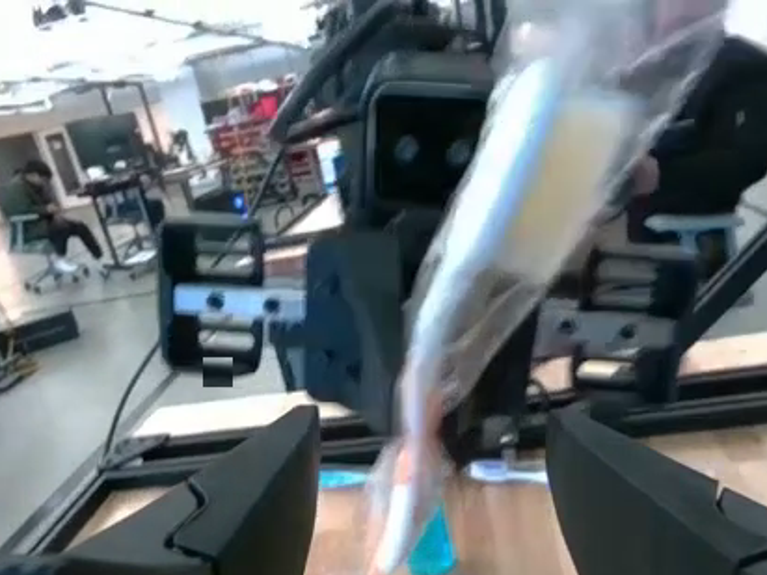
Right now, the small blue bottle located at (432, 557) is 0.354 m from the gripper tips.
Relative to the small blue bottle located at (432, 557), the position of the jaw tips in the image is higher.
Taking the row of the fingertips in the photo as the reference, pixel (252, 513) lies below it.
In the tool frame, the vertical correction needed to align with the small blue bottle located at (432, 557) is 0.240 m down.
